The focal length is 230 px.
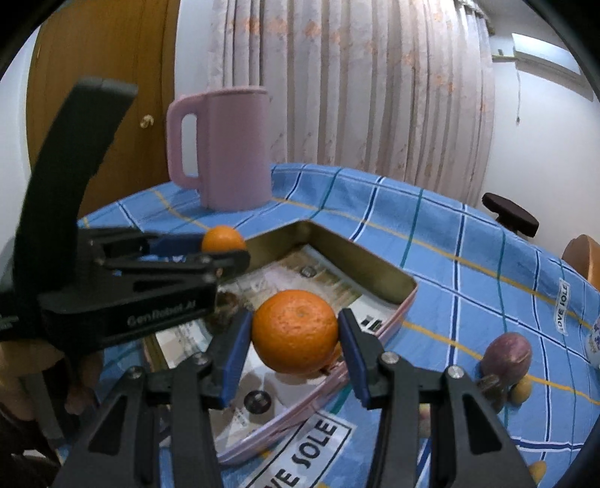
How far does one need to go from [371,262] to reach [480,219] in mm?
233

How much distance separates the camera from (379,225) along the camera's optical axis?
0.33 metres

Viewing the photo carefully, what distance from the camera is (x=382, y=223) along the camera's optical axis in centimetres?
33.6

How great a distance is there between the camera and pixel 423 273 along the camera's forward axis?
251mm

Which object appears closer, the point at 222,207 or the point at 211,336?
the point at 211,336

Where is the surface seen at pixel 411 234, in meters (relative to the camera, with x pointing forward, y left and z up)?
(0.313, -0.179, 0.034)

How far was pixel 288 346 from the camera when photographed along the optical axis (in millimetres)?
99

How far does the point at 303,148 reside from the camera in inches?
38.92

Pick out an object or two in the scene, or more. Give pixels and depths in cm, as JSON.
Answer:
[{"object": "dimpled orange", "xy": [295, 331], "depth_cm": 10.1}]

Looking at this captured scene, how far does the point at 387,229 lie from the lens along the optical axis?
32.6 centimetres

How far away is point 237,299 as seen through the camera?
0.18 metres

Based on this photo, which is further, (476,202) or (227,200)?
(476,202)

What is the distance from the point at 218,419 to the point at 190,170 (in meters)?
1.07

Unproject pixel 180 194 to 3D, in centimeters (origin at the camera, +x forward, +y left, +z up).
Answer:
(41.1, 22.6, 12.6)

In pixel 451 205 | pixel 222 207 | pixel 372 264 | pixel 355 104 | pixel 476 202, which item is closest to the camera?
pixel 372 264

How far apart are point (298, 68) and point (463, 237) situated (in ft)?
3.25

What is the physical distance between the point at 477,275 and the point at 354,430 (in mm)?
266

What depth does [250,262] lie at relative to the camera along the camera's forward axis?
23.8 centimetres
